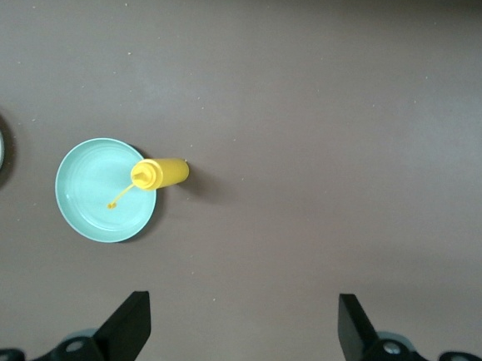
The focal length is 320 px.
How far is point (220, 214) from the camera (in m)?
0.61
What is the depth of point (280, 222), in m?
0.61
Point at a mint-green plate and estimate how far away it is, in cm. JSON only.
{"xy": [91, 199], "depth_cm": 62.6}
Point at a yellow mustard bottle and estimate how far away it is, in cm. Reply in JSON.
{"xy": [163, 173], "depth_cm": 51.2}
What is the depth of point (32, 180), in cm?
63.5
